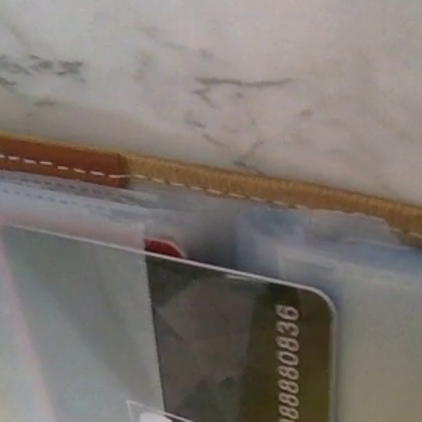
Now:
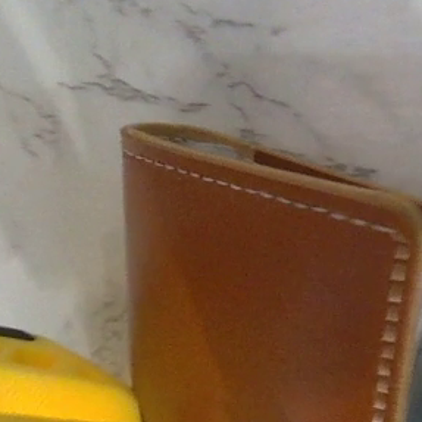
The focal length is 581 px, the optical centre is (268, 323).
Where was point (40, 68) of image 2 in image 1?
out of view
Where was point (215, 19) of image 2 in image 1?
out of view
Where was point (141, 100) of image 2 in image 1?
out of view
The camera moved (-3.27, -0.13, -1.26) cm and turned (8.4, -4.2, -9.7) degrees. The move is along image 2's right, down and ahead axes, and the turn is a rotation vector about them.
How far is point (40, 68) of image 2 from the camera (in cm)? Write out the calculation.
Same point in image 1: out of view, so can't triangulate
Estimated depth ≈ 14.2 cm
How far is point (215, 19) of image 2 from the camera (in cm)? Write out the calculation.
Same point in image 1: out of view, so can't triangulate
Estimated depth ≈ 10.8 cm
